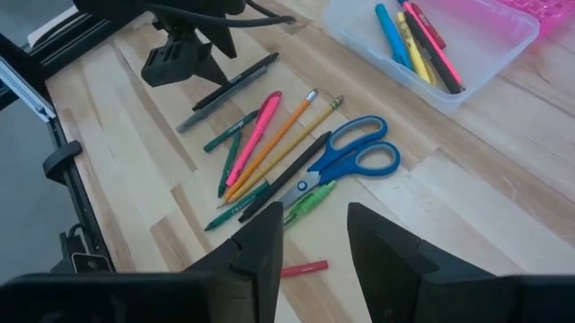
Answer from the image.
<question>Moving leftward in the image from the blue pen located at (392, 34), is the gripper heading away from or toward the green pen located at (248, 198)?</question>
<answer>toward</answer>
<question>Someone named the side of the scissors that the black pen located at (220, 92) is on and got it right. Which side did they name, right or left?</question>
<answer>left</answer>
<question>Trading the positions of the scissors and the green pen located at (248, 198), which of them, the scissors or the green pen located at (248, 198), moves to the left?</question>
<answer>the scissors</answer>
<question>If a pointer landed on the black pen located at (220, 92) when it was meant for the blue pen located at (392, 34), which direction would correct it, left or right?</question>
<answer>right</answer>
